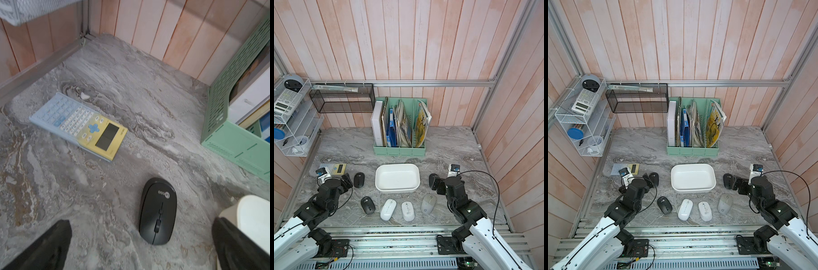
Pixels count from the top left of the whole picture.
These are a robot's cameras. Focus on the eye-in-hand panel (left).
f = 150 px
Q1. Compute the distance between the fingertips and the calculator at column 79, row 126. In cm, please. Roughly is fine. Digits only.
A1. 23

